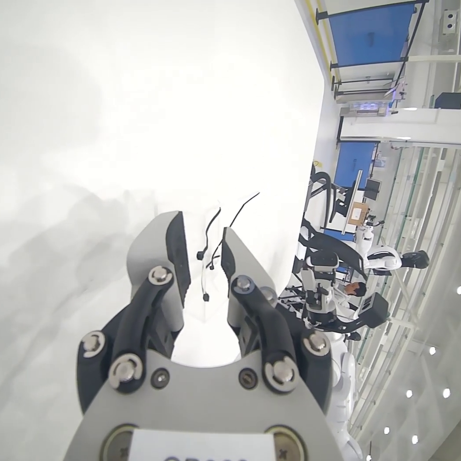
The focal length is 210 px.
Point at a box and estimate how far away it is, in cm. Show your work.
Position in the image: (359, 211)
Edge pixels: (354, 225), (362, 202)
Size in pixels = sqrt((362 - 354)^2 + (225 - 202)^2) = 24 px
Actual size: about 25.8 cm
Depth = focal length * actual size / size in pixels = 210 * 25.8 / 24 = 225.8 cm
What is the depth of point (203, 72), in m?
0.162
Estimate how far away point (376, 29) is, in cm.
221.9
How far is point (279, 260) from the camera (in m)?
0.510
